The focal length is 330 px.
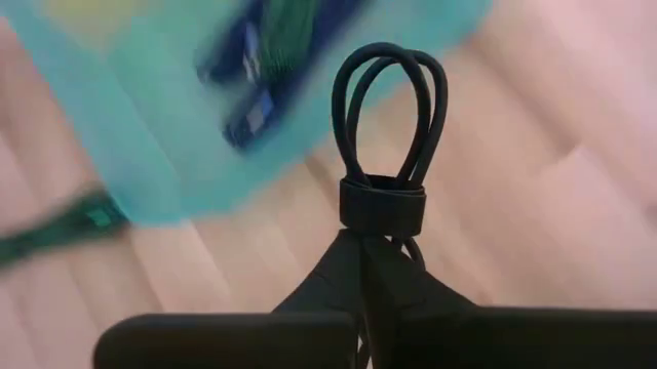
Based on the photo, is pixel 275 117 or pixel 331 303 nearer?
pixel 331 303

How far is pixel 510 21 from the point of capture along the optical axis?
8.38 inches

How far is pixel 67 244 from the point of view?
0.226 m

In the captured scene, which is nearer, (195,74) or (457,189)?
(457,189)

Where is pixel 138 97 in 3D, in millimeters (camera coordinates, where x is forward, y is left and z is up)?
(238, 135, 64)

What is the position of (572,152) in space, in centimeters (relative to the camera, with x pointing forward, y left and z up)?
(19.8, -14.7, 2.1)

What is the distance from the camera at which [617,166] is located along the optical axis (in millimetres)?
193

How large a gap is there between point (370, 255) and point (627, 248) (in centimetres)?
19.1

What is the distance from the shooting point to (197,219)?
0.220 m

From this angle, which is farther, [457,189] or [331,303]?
[457,189]

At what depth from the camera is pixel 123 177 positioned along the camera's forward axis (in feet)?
0.754

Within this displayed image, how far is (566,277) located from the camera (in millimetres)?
188

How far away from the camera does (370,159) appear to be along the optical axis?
21.1cm

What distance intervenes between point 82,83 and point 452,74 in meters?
0.263

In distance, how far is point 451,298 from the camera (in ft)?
0.208

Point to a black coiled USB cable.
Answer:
(388,113)

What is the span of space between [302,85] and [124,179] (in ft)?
0.455

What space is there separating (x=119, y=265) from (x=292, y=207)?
0.406ft

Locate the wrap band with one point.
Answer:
[382,205]
